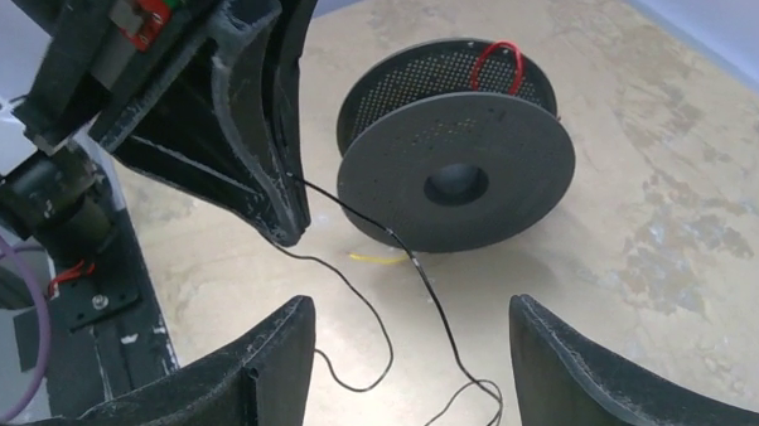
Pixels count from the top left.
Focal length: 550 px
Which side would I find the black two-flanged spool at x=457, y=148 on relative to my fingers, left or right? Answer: Right
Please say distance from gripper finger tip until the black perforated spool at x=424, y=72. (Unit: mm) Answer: 325 millimeters
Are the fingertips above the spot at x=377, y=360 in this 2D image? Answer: Yes
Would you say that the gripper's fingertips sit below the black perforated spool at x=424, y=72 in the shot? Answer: Yes
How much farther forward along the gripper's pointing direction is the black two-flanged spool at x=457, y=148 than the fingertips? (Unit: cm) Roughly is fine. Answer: 24 centimeters
